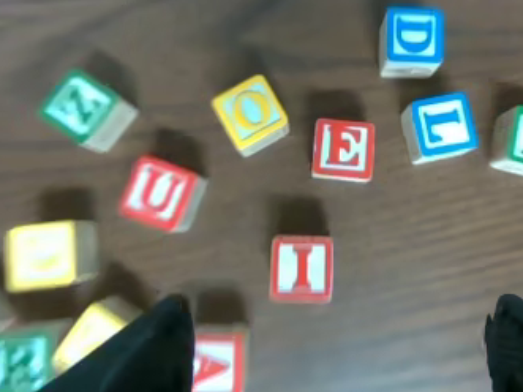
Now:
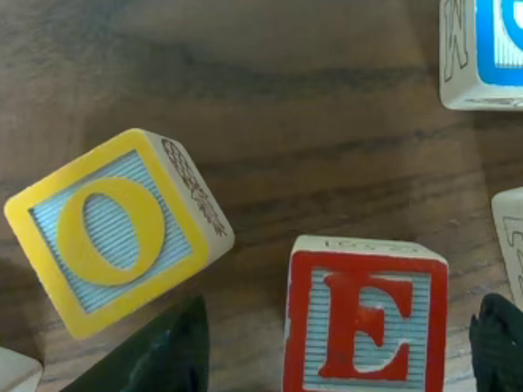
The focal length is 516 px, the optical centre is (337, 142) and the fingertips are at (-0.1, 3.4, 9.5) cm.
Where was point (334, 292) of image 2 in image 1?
[331, 134]
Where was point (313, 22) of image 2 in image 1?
[325, 39]
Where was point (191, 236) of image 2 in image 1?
[281, 113]
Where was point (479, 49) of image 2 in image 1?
[387, 48]
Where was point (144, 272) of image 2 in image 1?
[264, 124]
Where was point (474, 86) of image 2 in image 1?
[386, 62]
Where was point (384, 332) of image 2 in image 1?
[350, 147]
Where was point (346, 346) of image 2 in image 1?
[336, 152]
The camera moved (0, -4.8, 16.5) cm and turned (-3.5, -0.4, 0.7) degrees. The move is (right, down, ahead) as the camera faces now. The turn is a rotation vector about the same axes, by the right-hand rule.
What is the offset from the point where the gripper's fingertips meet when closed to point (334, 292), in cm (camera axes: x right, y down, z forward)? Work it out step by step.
Match in image 1: (331, 134)
Lens distortion: small
With the camera's turn undone = (331, 134) rotated by (3.5, 0.4, -0.7) degrees = (334, 102)
Parallax in y = 102 - 292 = -190 px
Pixels from centre = 102 - 142 = -40 px
Depth = (focal length * move down - pixels from centre * move ahead) / parallax = (516 * (-4.8) - (-40) * 16.5) / (-190) = (-2476.8 - (-660)) / (-190) = -1816.8 / (-190) = 9.6 cm
Right of the camera = (x - centre x) * depth / focal length = (334 - 337) * 9.6 / 516 = -0.1 cm
Down from the camera = (y - centre y) * depth / focal length = (292 - 142) * 9.6 / 516 = 2.8 cm
Offset = (right, down, depth) - fingertips = (-0.1, 2.8, 9.6) - (-0.1, 3.4, 9.5) = (0.0, -0.6, 0.1) cm
If I closed now, would that point be between the fingertips? yes
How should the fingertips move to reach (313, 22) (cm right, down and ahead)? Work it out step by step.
Match in image 1: (325, 39)
Lens distortion: small, but the shift is too small to rely on once the turn is undone
Depth ~ 13.0 cm
Right of the camera = (x - centre x) * depth / focal length = (313 - 337) * 13.0 / 516 = -0.6 cm
Down from the camera = (y - centre y) * depth / focal length = (22 - 142) * 13.0 / 516 = -3.0 cm
Offset = (right, down, depth) - fingertips = (-0.6, -3.0, 13.0) - (-0.1, 3.4, 9.5) = (-0.5, -6.4, 3.5) cm
If I closed now, would that point be between the fingertips? no
